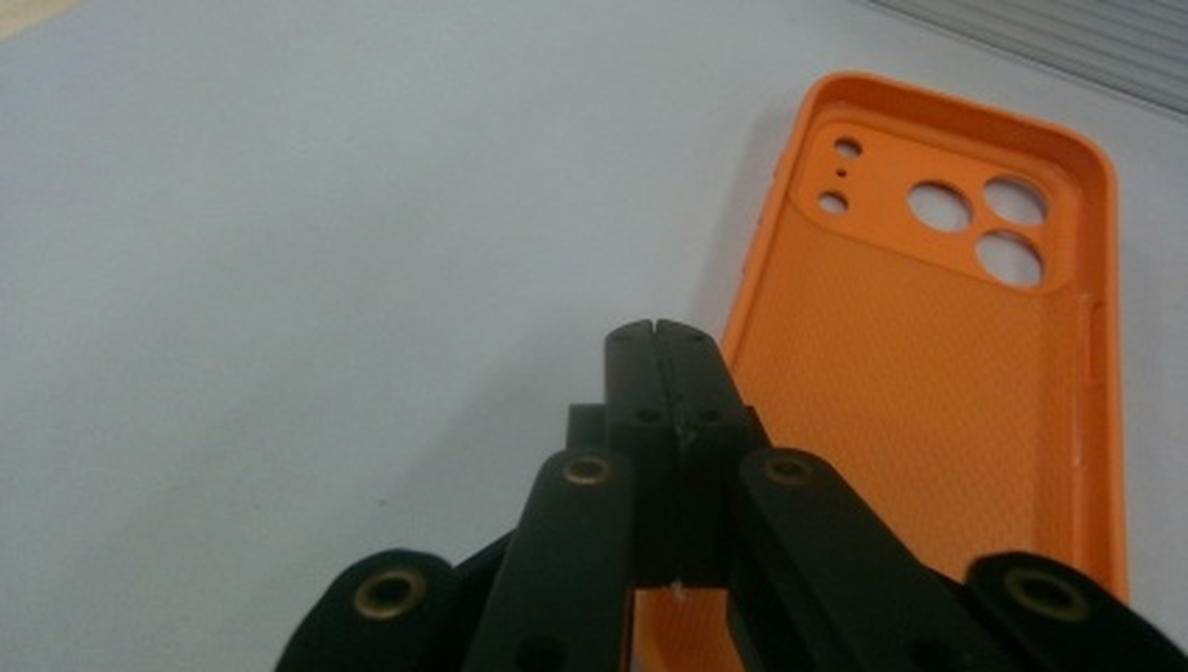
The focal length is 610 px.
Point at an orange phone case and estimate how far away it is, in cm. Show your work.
Position in the image: (928, 371)
Edge pixels: (736, 307), (1117, 348)
Apparent size = √((1117 - 736)² + (348 - 307)²) = 383 px
Physical size ≈ 8.1 cm
Distance = focal length · physical size / apparent size = 610 · 8.1 / 383 = 12.9 cm
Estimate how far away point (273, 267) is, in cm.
13.4
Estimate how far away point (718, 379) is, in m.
0.07
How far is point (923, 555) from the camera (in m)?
0.11
